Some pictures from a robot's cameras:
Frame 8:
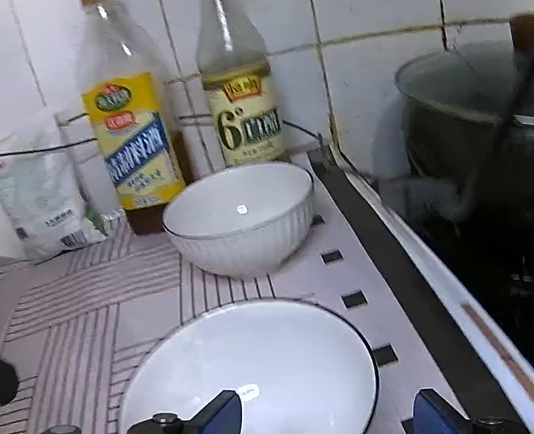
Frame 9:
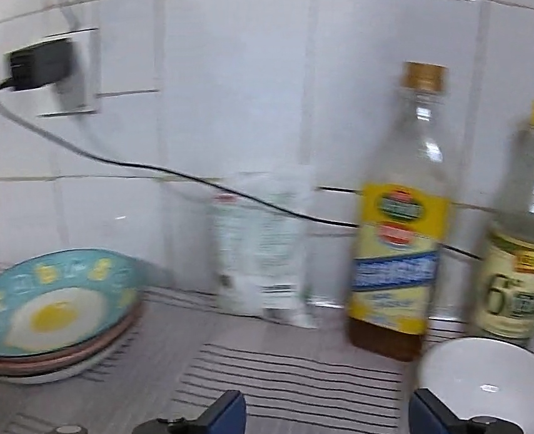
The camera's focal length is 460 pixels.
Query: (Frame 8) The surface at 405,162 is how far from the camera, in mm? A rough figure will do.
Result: 578 mm.
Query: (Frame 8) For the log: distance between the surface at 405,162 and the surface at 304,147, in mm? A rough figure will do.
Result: 136 mm.
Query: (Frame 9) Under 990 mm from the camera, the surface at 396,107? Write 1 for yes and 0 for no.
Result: 1
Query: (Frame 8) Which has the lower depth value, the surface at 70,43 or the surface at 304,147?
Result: The surface at 70,43.
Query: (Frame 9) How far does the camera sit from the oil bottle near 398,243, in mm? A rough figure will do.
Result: 379 mm.
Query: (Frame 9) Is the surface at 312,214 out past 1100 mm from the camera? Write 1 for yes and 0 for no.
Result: 0
